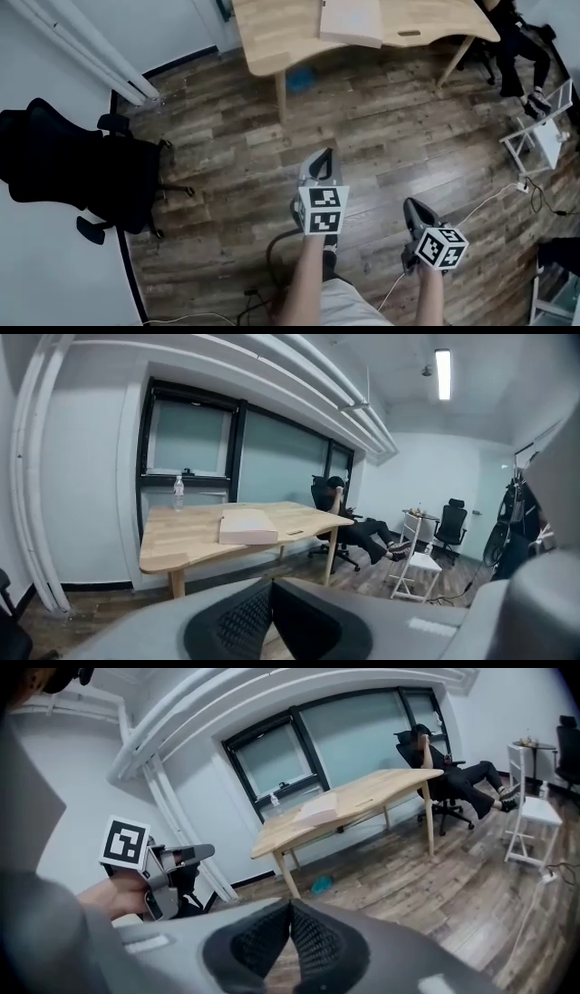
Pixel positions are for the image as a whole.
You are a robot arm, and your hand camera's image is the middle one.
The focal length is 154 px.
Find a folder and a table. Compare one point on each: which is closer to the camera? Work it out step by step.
Folder: at (247, 528), depth ≈ 62.8 cm
Table: at (181, 545), depth ≈ 52.8 cm
Comparison: 52.8 < 62.8
Closer to the camera: table
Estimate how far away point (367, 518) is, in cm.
365.1
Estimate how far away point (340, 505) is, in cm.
182.3
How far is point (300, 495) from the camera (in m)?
2.426
